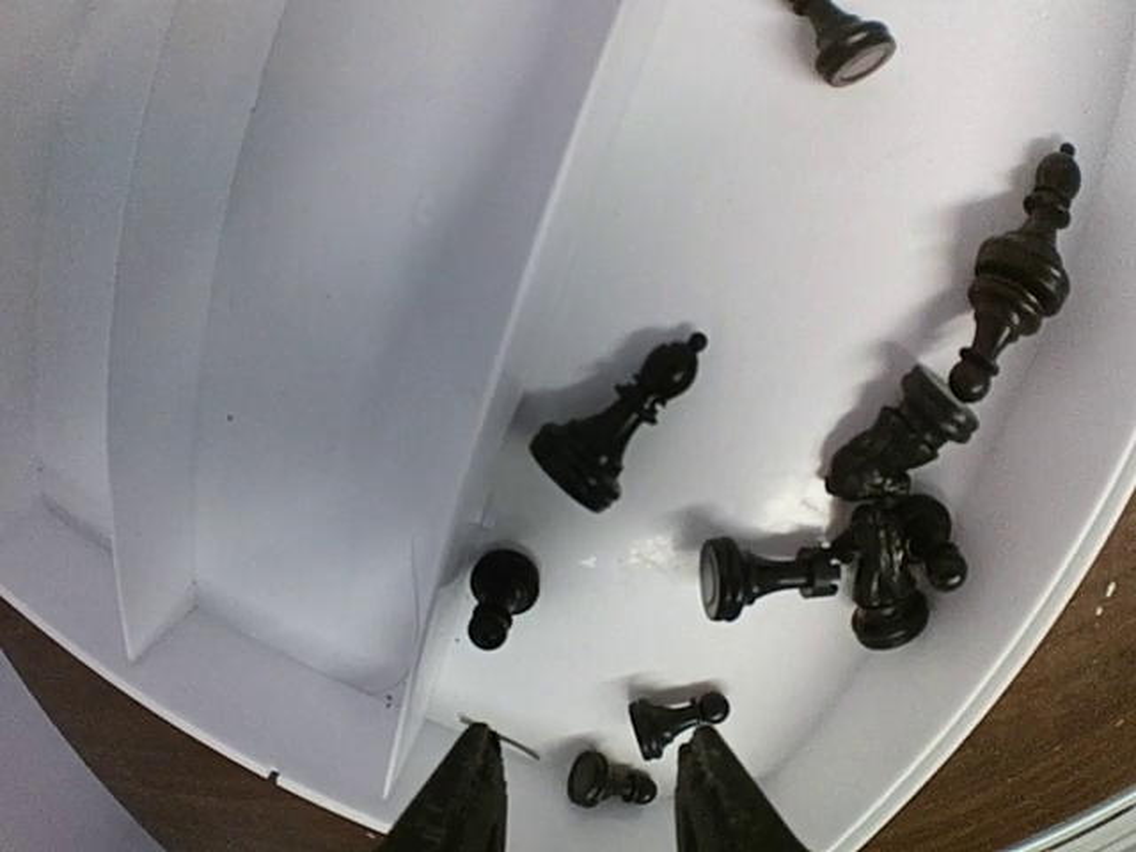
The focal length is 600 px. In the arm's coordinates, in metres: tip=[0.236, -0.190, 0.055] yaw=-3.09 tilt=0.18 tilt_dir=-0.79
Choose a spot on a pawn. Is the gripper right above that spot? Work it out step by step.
Pawn: at (657, 723)
Spot straight below the gripper: (613, 617)
Gap right in the picture ≈ 0.013 m
Gap up in the picture ≈ -0.026 m
Picture right, in the arm's axes = (cos(yaw), sin(yaw)) = (cos(-3.09), sin(-3.09)) = (-0.999, -0.052)
Picture up, in the arm's axes = (-sin(yaw), cos(yaw)) = (0.052, -0.999)
Move = gap right · picture right + gap up · picture up = 0.013 · (-0.999, -0.052) + (-0.026) · (0.052, -0.999) = (-0.014, 0.025) m
Target = tip + move = (0.236, -0.190) + (-0.014, 0.025) = (0.222, -0.165) m
Distance to move = √((-0.014)² + 0.025²) = 0.029 m
Lined up (within 0.02 m)? 0.029 ≥ 0.02, so no
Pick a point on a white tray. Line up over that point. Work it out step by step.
White tray: at (309, 235)
Spot straight below the gripper: (613, 617)
Gap right in the picture ≈ -0.065 m
Gap up in the picture ≈ 0.087 m
Picture right, in the arm's axes = (cos(yaw), sin(yaw)) = (cos(-3.09), sin(-3.09)) = (-0.999, -0.052)
Picture up, in the arm's axes = (-sin(yaw), cos(yaw)) = (0.052, -0.999)
Move = gap right · picture right + gap up · picture up = -0.065 · (-0.999, -0.052) + 0.087 · (0.052, -0.999) = (0.069, -0.084) m
Target = tip + move = (0.236, -0.190) + (0.069, -0.084) = (0.305, -0.274) m
Distance to move = √(0.069² + (-0.084)²) = 0.109 m
Lined up to begin with (within 0.02 m)? 0.109 ≥ 0.02, so no
